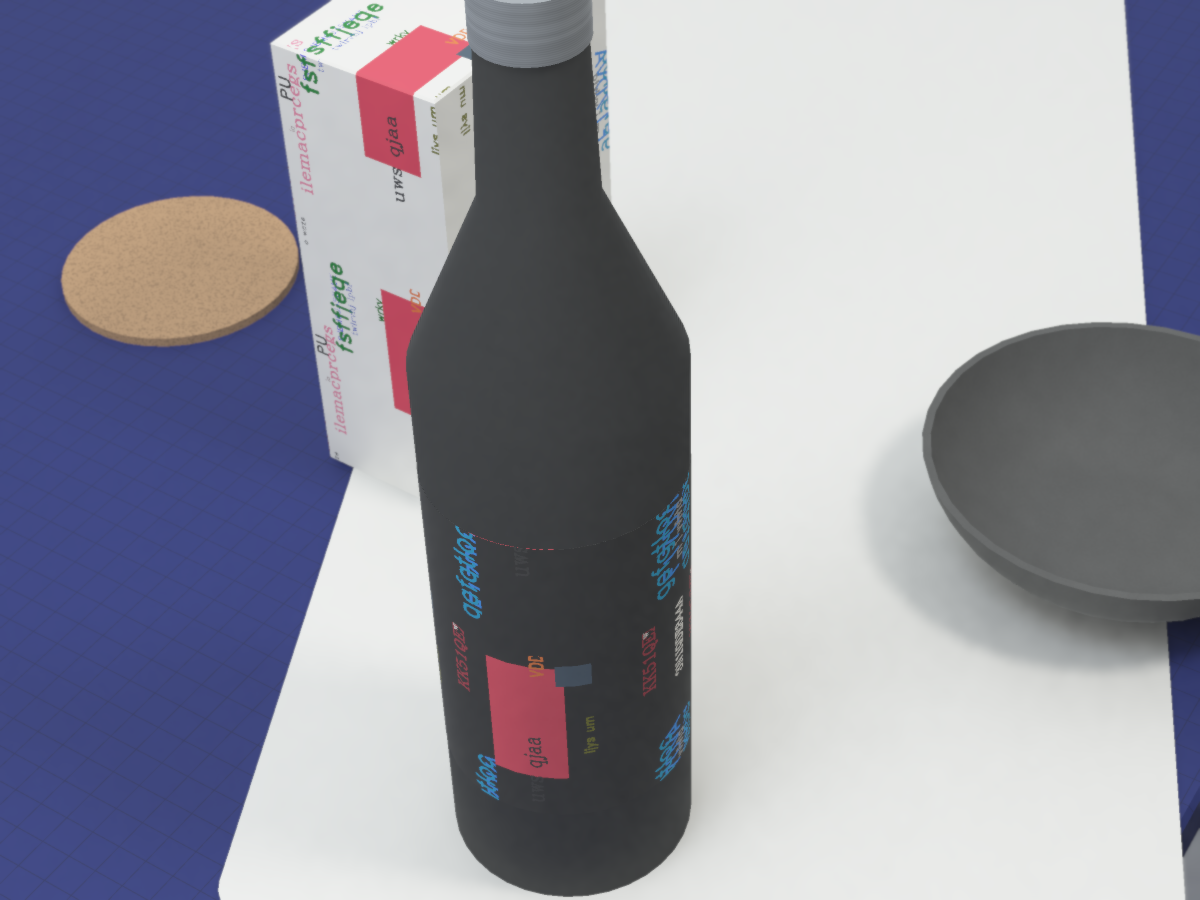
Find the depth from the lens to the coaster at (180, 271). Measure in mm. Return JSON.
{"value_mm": 935}
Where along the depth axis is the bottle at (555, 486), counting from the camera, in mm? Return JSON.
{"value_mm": 578}
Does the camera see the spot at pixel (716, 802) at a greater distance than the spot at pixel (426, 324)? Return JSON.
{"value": true}
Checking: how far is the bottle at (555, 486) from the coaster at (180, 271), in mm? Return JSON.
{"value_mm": 401}
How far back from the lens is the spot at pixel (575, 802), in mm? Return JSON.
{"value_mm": 663}
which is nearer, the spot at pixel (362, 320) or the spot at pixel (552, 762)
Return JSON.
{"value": "spot at pixel (552, 762)"}
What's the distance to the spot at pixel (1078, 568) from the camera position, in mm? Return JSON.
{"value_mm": 788}
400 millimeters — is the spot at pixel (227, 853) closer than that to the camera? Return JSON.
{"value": false}
